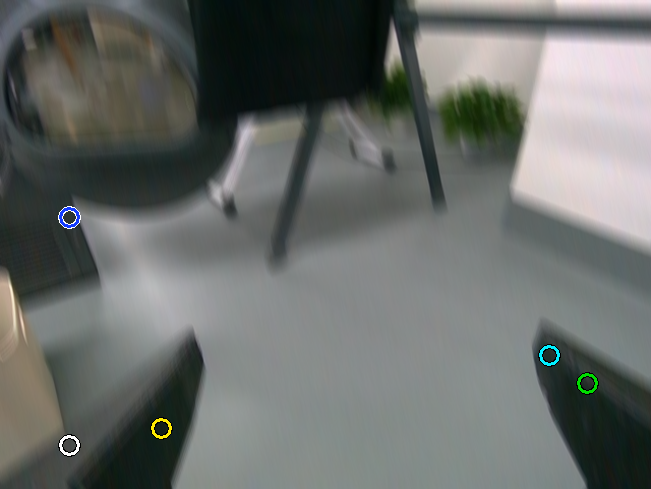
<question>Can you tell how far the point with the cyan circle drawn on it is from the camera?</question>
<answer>~9.3 centimeters</answer>
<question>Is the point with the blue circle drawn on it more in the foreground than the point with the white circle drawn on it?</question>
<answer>Nope</answer>
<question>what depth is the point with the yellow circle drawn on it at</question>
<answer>~7.9 centimeters</answer>
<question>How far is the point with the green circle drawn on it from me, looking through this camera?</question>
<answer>~8.0 centimeters</answer>
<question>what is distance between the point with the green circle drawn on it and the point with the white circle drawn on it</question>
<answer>~9.6 centimeters</answer>
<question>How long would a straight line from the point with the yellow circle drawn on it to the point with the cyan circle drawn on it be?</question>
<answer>~8.6 centimeters</answer>
